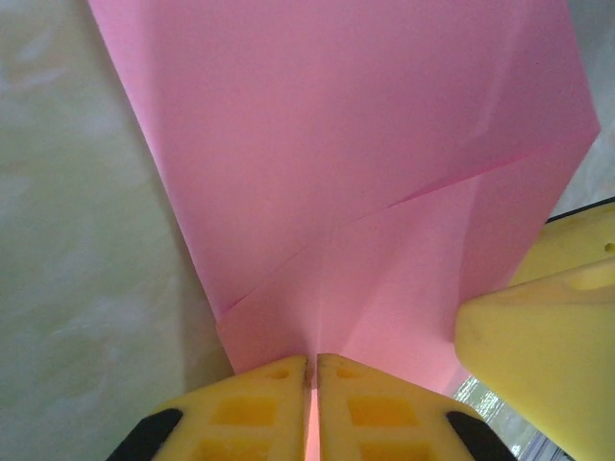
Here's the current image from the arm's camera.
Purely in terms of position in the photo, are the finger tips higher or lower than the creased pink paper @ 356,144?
lower
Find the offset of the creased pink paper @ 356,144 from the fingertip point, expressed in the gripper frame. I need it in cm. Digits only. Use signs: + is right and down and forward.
(+1.0, -4.7, +1.7)
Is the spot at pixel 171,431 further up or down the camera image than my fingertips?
down
